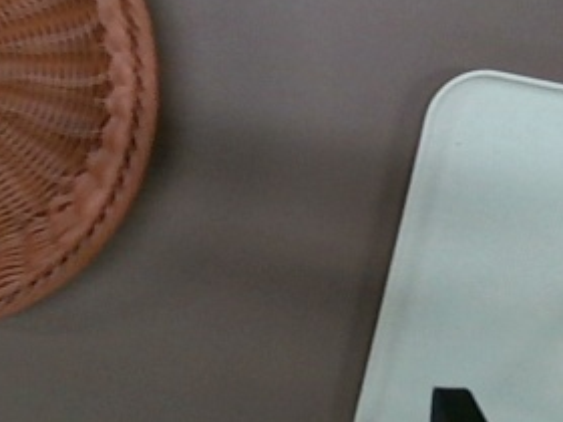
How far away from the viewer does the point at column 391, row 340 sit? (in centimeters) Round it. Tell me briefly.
In camera coordinates, the point at column 391, row 340 has a depth of 51cm.
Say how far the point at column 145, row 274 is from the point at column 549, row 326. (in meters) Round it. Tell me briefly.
The point at column 145, row 274 and the point at column 549, row 326 are 0.26m apart.
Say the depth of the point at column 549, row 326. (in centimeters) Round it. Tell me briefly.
From where the picture was taken, the point at column 549, row 326 is about 50cm away.
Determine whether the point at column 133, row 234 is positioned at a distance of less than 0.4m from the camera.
No
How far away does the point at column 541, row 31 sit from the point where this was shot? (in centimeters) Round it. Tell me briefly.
The depth of the point at column 541, row 31 is 45cm.
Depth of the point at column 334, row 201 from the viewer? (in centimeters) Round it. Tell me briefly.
The point at column 334, row 201 is at a depth of 48cm.
